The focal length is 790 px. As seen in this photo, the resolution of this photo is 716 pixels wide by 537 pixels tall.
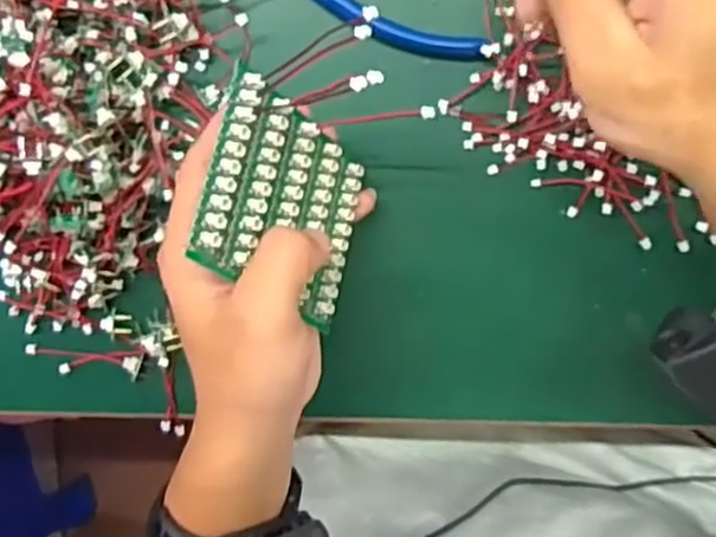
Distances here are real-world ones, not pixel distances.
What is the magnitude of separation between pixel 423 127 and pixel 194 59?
11.3cm

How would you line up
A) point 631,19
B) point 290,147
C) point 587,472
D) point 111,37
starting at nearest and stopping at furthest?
point 631,19 → point 290,147 → point 111,37 → point 587,472

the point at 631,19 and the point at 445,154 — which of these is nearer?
the point at 631,19

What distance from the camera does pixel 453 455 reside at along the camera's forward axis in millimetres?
549

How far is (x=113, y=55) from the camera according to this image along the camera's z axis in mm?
376

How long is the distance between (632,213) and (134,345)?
10.24 inches

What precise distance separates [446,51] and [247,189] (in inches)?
4.95

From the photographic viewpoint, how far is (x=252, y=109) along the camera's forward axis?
1.005 feet

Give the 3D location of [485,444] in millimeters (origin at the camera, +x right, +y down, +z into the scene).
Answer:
(92, 127, 557)

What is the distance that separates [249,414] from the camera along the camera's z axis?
1.026ft

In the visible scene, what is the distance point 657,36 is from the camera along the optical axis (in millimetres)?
255

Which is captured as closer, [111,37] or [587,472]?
[111,37]

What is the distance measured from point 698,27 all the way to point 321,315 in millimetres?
182

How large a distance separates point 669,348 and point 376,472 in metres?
0.25

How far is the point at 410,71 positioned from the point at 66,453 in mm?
1064

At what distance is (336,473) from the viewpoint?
499 millimetres

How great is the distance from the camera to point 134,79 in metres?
0.37

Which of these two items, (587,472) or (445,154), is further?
(587,472)

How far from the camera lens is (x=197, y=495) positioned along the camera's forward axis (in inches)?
13.39

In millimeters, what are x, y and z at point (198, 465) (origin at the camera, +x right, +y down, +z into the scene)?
(-68, 84, 335)

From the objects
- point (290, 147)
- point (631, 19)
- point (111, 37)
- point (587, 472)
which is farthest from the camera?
point (587, 472)

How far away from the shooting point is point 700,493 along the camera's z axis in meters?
0.53

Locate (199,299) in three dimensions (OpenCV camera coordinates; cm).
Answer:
(-6.0, 1.2, 30.4)
